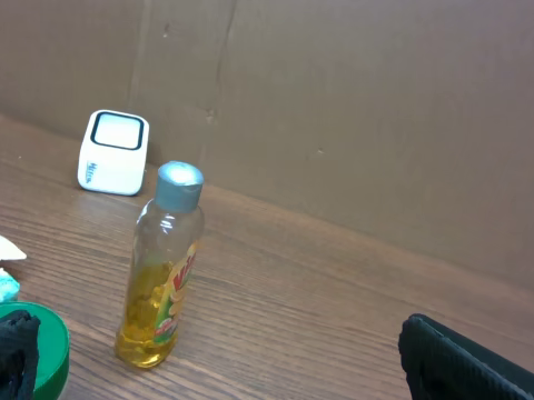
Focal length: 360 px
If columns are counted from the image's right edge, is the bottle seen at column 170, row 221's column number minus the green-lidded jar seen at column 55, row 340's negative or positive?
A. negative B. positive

A

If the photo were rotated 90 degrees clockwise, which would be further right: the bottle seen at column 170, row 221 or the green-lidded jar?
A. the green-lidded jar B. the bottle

B

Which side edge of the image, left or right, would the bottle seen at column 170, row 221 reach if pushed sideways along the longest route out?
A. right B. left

A

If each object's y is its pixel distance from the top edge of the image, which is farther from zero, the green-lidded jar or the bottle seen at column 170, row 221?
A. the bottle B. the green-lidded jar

B

